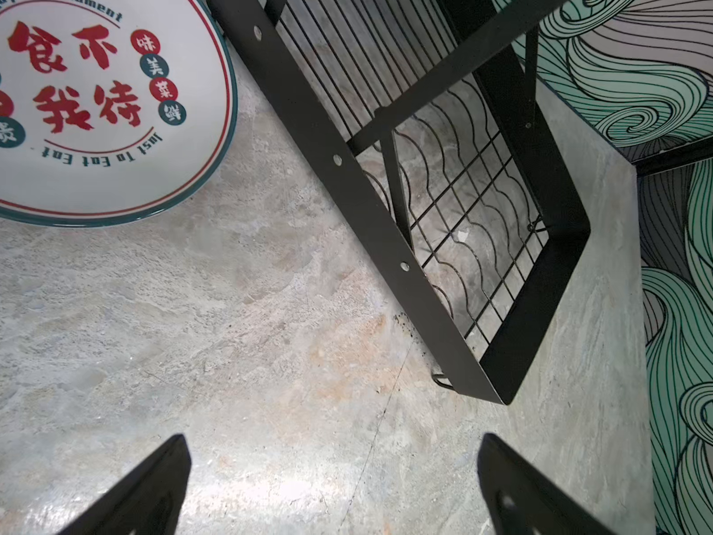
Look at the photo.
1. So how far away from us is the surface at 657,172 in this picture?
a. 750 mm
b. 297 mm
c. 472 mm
a
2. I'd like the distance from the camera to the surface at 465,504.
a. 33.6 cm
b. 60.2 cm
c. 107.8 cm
a
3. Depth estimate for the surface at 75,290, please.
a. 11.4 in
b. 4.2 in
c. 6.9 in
c
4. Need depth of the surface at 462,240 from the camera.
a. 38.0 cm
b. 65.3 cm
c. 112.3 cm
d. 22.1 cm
a
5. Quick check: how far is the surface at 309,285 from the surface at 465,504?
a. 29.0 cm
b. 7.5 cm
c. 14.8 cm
a
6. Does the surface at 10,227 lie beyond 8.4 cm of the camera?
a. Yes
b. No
a
